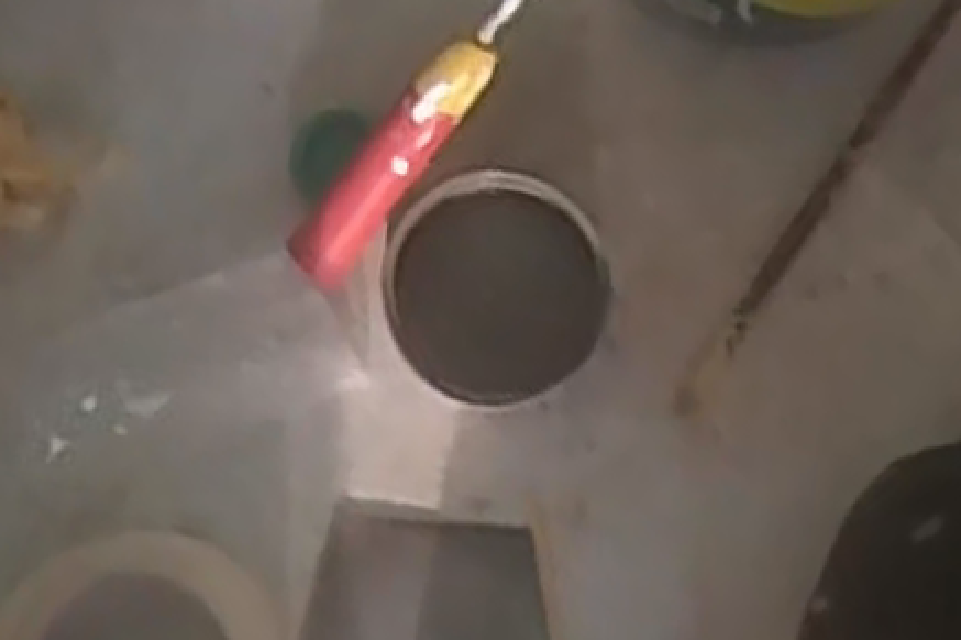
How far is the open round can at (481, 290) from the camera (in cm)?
64.7
